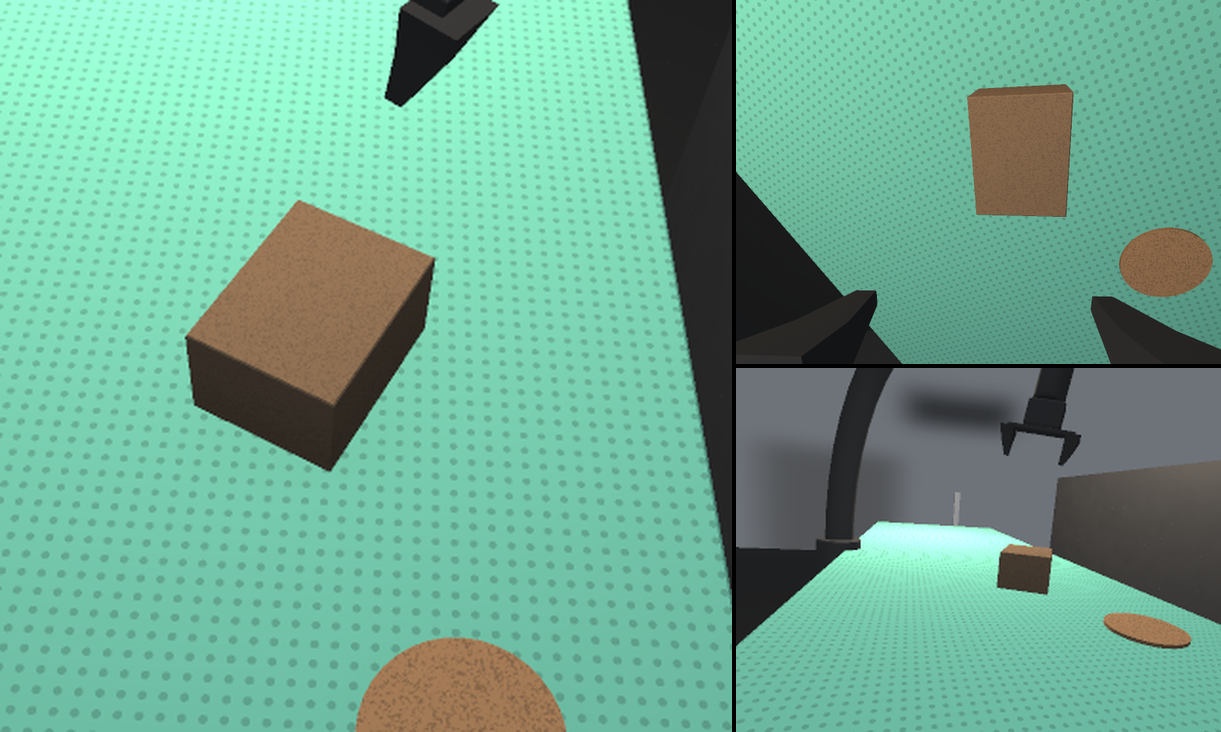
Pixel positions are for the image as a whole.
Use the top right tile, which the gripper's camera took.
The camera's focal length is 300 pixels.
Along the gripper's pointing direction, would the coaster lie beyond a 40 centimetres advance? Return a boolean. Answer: false
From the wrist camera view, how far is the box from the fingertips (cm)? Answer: 14.0
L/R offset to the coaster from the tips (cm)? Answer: right: 18.5
